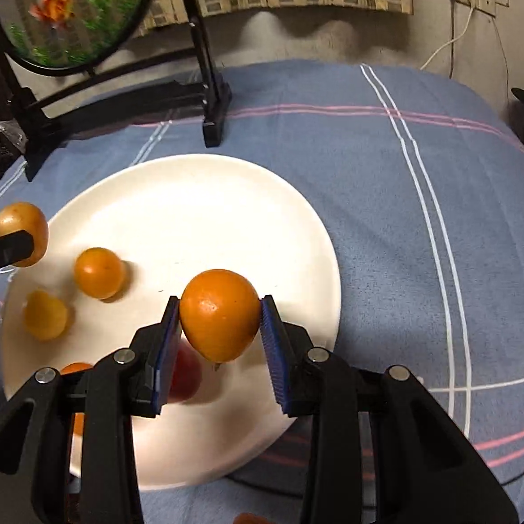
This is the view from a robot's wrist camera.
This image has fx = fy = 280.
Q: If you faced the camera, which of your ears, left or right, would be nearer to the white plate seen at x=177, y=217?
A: right
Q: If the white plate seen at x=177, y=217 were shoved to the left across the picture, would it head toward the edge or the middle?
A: the edge
